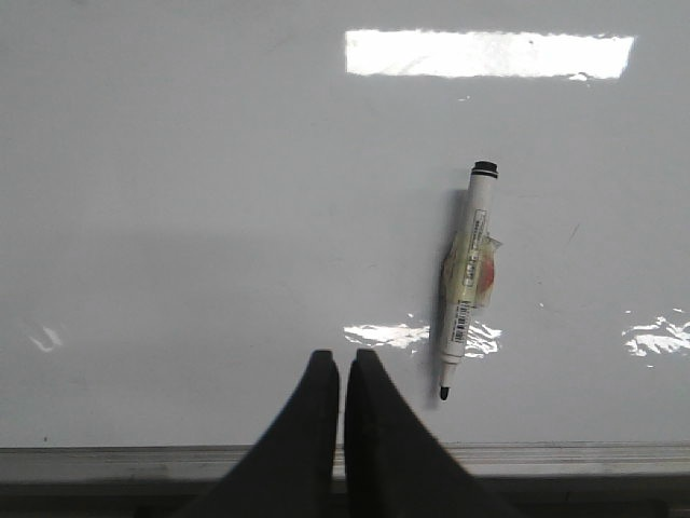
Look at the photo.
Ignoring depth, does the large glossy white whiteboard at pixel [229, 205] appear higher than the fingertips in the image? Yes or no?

Yes.

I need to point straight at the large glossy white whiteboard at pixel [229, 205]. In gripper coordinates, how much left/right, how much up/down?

Left 6.8 cm; down 2.3 cm.

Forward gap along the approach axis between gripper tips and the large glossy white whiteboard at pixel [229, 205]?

21.3 cm.

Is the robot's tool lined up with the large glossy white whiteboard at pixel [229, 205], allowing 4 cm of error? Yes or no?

No.

